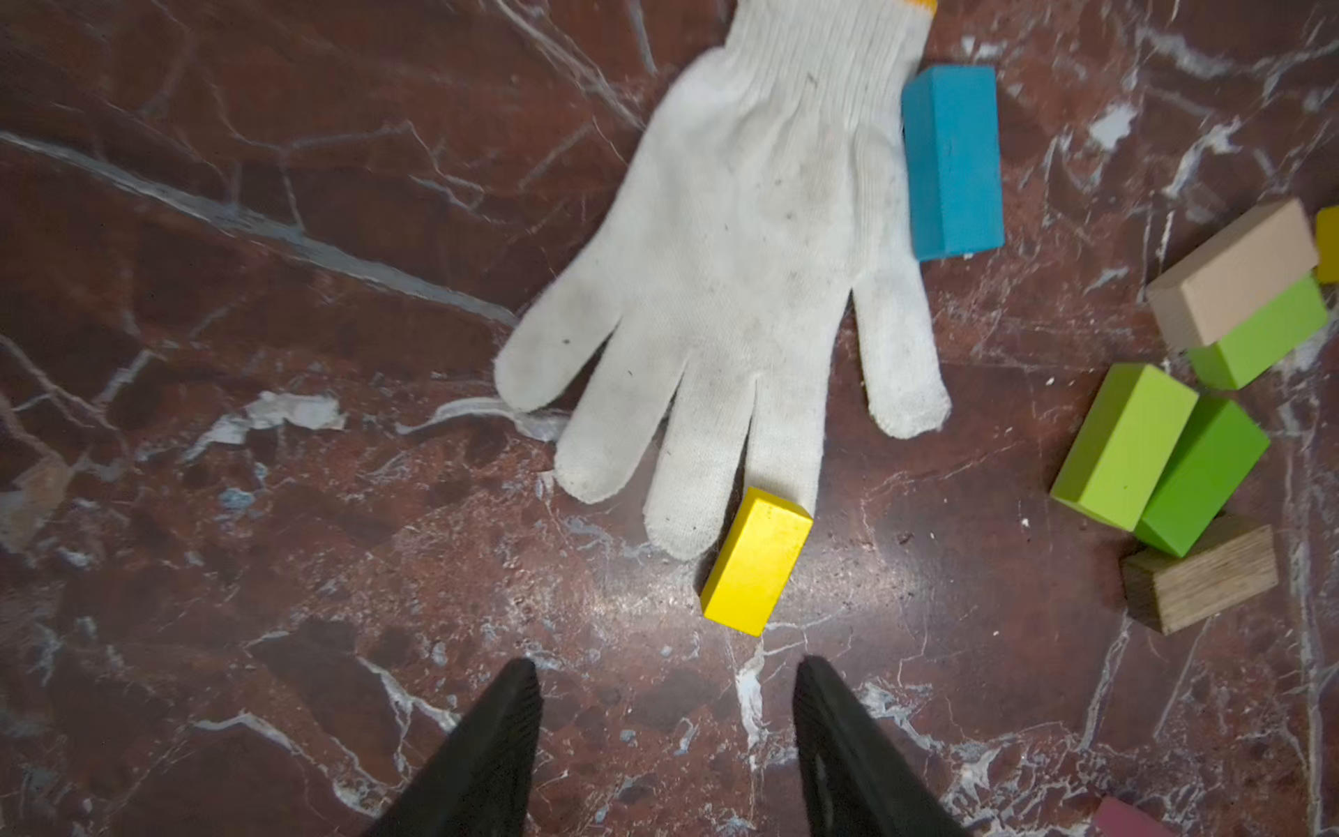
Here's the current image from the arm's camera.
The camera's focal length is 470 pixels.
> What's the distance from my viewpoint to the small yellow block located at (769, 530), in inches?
7 inches
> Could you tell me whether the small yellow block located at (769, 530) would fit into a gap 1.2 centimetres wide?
no
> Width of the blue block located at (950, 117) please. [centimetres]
3 centimetres
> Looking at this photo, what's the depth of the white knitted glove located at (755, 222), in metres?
0.17 metres
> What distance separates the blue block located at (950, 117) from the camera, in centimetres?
17 centimetres
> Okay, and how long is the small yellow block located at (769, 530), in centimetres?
5 centimetres
